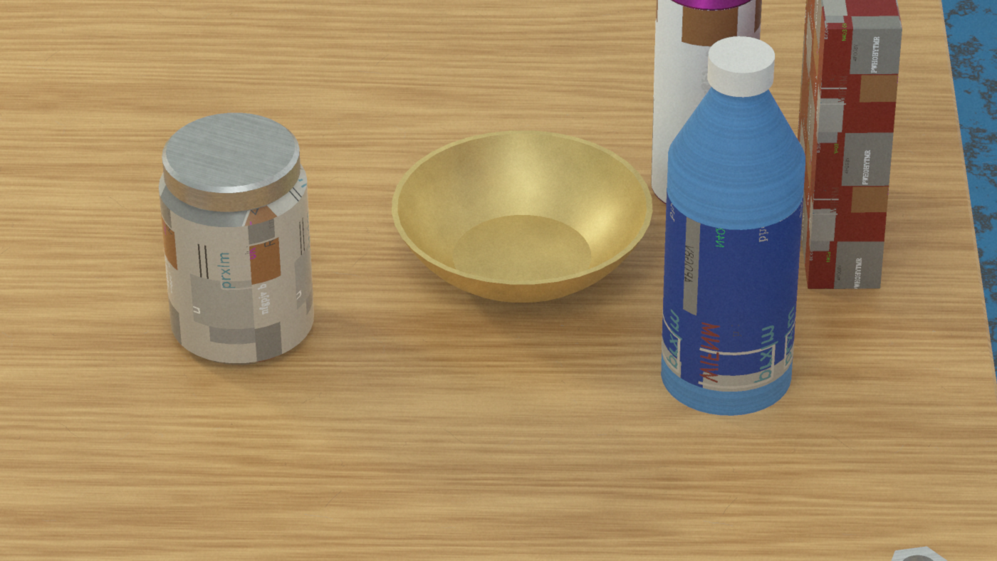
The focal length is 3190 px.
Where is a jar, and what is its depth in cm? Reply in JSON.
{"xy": [236, 238], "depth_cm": 150.9}
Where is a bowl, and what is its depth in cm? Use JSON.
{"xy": [522, 213], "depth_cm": 165.4}
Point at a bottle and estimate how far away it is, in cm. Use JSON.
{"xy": [732, 240], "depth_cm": 146.7}
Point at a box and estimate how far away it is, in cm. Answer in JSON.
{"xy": [847, 138], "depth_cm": 155.1}
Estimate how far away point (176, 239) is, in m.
1.52
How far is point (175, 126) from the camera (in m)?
1.73
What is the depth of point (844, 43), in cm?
151.8
